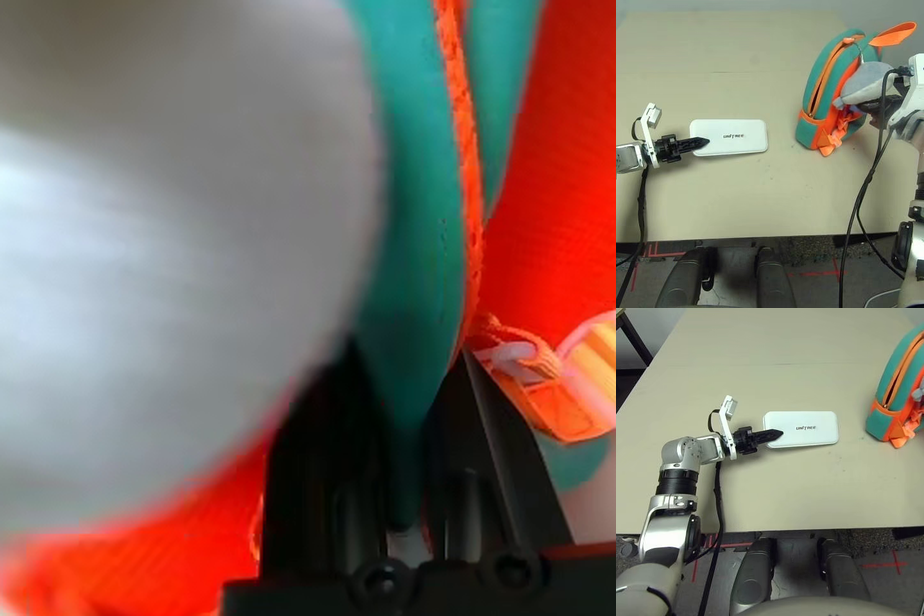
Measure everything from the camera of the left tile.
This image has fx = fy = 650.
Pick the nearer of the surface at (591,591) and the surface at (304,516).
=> the surface at (591,591)
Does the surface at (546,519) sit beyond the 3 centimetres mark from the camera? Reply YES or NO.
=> YES
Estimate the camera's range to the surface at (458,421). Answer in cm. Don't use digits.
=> nine centimetres
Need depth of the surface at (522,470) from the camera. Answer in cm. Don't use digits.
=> nine centimetres
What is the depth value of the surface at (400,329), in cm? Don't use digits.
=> ten centimetres
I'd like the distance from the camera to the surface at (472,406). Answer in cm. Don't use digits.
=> ten centimetres
